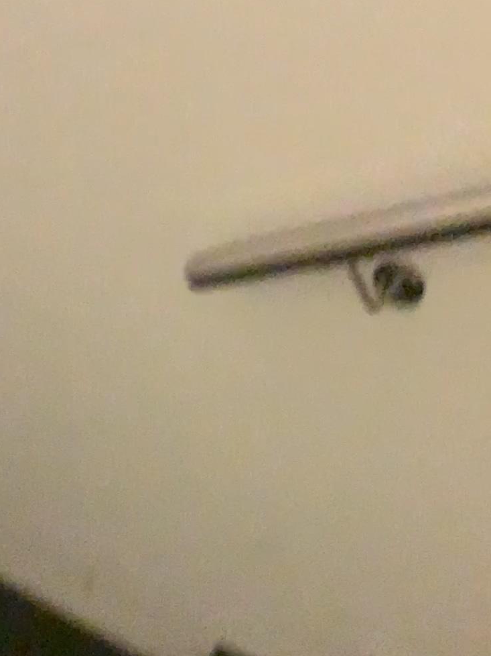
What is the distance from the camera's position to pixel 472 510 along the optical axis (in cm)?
130

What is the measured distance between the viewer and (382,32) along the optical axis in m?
1.04

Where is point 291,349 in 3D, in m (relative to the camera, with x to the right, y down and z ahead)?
(0.06, 0.03, 1.31)

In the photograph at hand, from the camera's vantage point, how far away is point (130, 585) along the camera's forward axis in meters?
1.79

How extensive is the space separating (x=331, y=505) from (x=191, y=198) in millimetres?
453

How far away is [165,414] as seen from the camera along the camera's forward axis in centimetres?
149

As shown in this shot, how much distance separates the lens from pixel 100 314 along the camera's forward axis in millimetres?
1444

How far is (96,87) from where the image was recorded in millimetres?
1236

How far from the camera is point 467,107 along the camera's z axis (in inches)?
40.5

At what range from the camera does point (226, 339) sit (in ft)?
4.45

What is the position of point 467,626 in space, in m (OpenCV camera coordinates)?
(0.29, 0.39, 1.42)

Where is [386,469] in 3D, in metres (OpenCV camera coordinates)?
(0.17, 0.17, 1.34)

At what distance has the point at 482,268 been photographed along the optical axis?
3.77 ft
